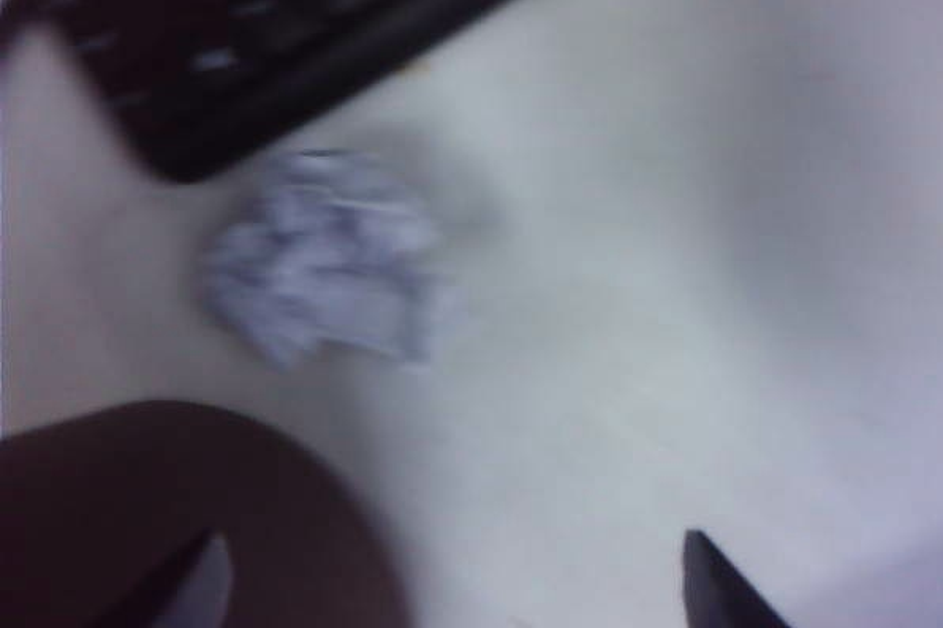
<question>Work out how far the gripper fingertips are from the ball.</question>
<answer>around 0.124 meters</answer>
